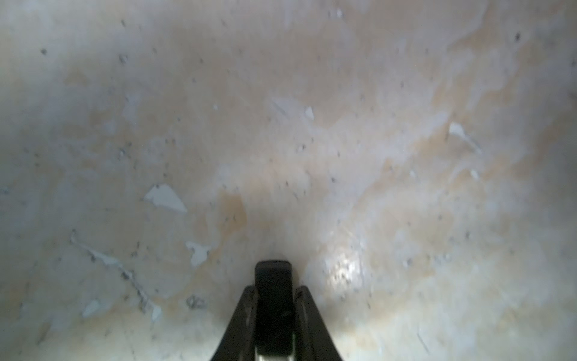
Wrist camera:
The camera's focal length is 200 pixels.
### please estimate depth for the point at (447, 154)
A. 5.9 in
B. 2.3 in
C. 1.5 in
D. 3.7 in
D

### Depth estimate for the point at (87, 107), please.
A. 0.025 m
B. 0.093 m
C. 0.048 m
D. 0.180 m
B

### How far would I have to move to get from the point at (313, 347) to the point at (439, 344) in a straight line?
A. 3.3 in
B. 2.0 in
A

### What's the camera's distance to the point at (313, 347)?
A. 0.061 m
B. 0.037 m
A

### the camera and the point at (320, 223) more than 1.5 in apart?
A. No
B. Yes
B

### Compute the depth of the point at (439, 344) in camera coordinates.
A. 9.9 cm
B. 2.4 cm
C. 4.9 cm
A

